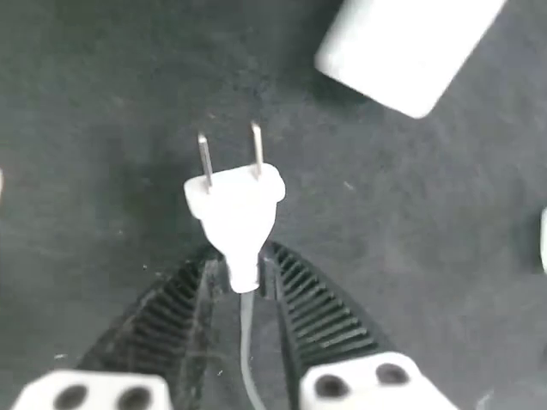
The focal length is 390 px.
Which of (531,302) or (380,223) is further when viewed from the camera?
(531,302)

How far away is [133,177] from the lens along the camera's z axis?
0.120m

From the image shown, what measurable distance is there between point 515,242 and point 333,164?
13.1 centimetres

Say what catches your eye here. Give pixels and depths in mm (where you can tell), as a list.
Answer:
- white outlet socket (403, 42): 105 mm
- white two-prong plug (235, 201): 108 mm
- thin grey cord (247, 342)

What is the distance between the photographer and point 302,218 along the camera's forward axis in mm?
151

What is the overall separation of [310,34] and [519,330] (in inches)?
9.95

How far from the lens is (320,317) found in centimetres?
9.6

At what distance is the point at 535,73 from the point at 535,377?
277 mm

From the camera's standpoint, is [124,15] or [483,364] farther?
[483,364]

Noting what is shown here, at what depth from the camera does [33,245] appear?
0.120m

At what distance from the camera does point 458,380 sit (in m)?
0.271

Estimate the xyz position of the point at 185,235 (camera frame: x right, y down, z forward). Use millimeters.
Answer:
(-31, 11, 137)

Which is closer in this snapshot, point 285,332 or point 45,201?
point 285,332

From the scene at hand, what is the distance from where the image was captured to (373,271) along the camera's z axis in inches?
7.15

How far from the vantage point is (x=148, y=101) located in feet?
0.361

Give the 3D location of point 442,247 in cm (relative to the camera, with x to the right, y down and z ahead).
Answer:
(8.2, 2.0, 19.1)

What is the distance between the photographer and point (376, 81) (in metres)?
0.110

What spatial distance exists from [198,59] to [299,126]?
0.129ft
